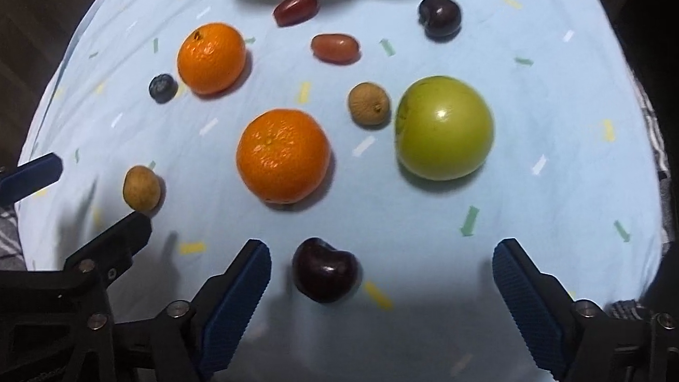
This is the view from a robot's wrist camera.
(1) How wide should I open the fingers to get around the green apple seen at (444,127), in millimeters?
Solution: Approximately 45 mm.
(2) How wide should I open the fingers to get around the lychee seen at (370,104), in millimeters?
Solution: Approximately 23 mm.
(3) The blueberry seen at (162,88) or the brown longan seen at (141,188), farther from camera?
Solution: The blueberry is the more distant one.
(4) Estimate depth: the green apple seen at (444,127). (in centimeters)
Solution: Approximately 13.1 cm.
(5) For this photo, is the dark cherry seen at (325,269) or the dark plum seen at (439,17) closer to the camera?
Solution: Looks like the dark cherry.
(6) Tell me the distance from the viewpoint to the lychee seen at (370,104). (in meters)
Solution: Estimated at 0.163 m.
